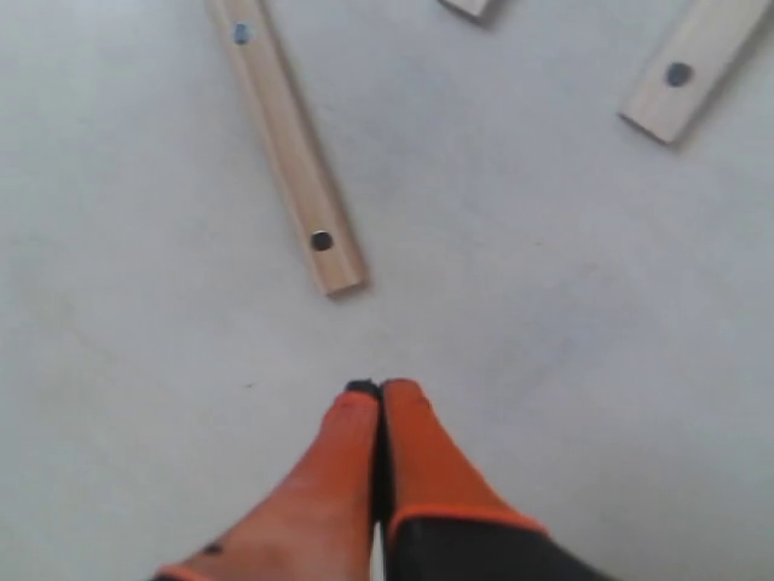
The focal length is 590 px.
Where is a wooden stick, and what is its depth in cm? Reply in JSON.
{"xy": [243, 21], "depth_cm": 20.9}
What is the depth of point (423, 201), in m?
0.209
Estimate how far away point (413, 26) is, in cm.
20.5
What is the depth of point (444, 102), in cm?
20.5
